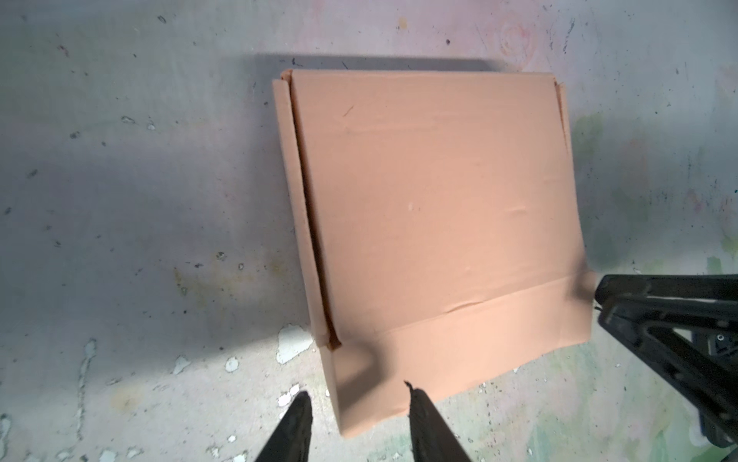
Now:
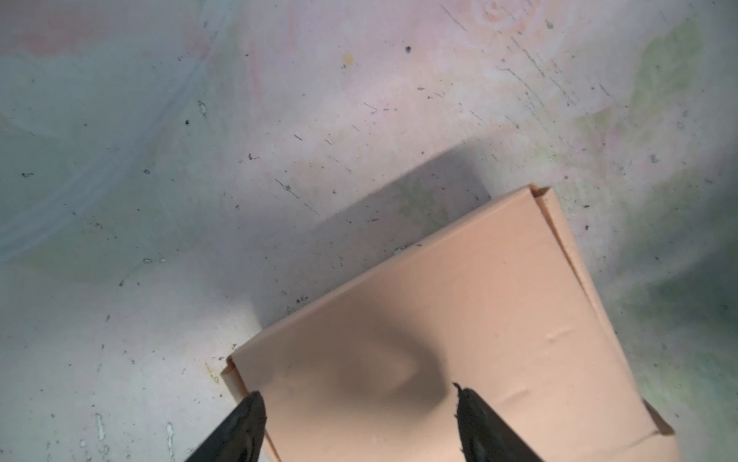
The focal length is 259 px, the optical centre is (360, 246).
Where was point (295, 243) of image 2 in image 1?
hidden
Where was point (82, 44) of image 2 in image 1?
out of view
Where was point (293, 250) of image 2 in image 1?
hidden
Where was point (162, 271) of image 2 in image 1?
[146, 139]
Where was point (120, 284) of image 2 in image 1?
[72, 135]
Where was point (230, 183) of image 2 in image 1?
[265, 77]
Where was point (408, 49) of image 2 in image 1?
[448, 41]
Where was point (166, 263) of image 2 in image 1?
[155, 132]
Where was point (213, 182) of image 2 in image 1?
[245, 67]
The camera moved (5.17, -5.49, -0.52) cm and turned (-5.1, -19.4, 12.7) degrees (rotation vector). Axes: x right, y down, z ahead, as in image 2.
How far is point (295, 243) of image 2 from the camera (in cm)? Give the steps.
Match in image 1: hidden, so can't triangulate
Estimated depth ≈ 14.9 cm
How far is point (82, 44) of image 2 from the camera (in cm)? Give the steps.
Match in image 1: out of view, so can't triangulate
Estimated depth ≈ 14.4 cm
